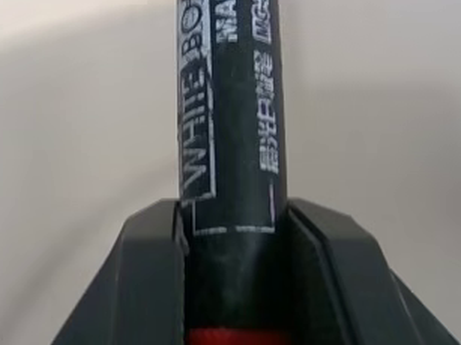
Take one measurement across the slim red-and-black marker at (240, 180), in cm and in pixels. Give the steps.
Real size: about 1.6 cm
Opposite edges: (181, 181), (284, 180)
Apparent size = sqrt((284 - 181)^2 + (181 - 180)^2) = 103 px
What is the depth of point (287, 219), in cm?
9.0
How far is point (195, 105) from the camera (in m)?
0.09
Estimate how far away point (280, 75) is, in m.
0.10
